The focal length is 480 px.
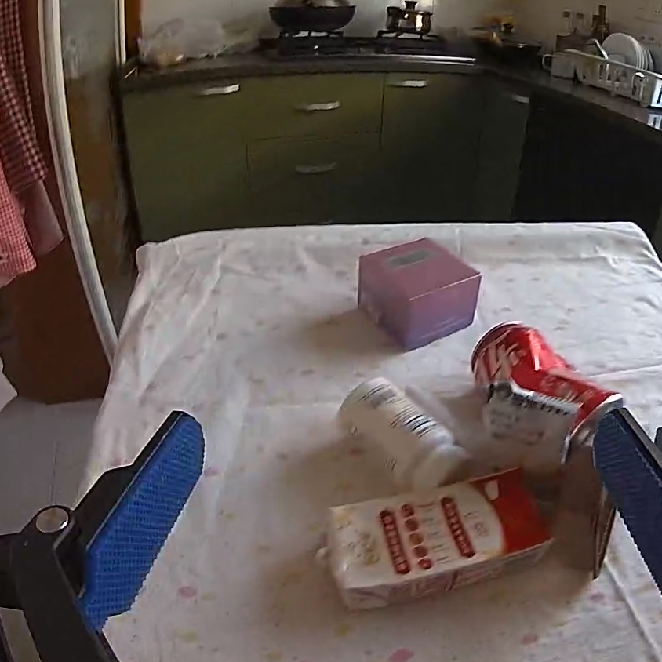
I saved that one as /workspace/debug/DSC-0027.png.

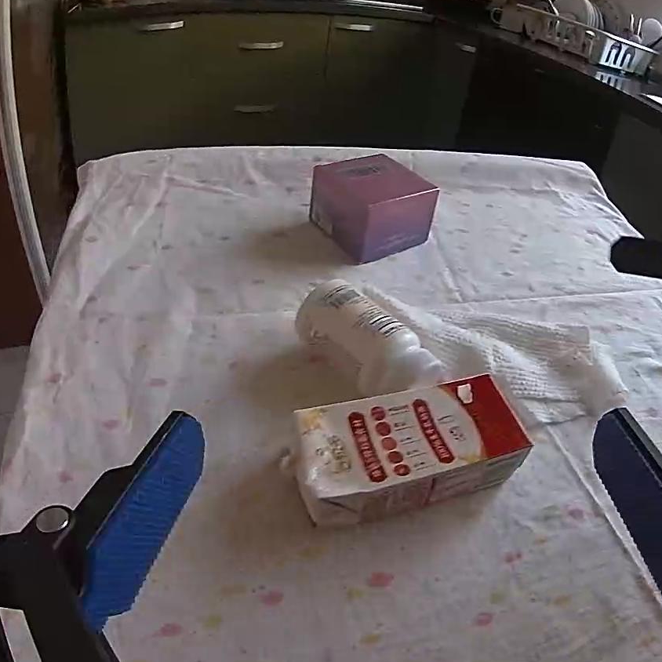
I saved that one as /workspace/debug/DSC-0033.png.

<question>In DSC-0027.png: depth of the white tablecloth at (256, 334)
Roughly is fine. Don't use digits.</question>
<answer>sixteen inches</answer>
